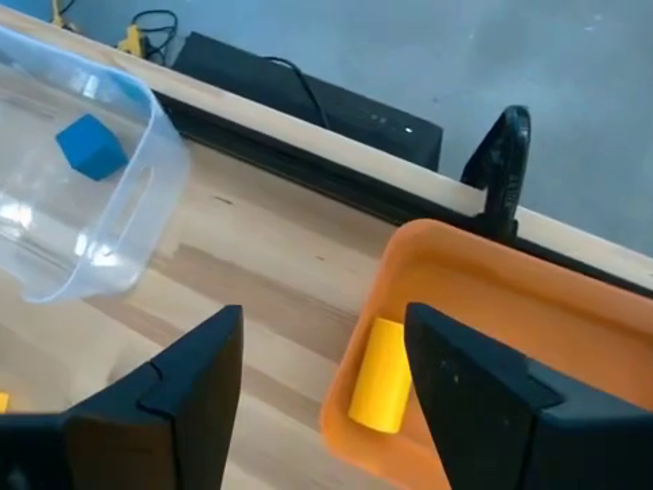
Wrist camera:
(1) Suppose the blue block at 90,143 gets bumped rightward in the photo. Does that move it toward the centre?
Solution: Yes
(2) If you cut the photo in half but wanted to keep the blue block at 90,143, which half would you keep, right or left?
Solution: Left
